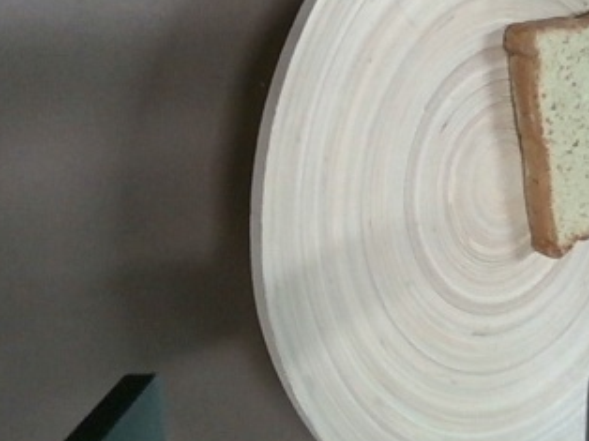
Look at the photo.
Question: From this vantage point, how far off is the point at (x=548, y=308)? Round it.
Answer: 15 in.

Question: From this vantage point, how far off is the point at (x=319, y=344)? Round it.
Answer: 11 in.

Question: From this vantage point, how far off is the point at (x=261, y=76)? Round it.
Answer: 11 in.

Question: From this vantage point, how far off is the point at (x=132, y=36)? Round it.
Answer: 10 in.

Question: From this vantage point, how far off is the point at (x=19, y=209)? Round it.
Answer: 10 in.

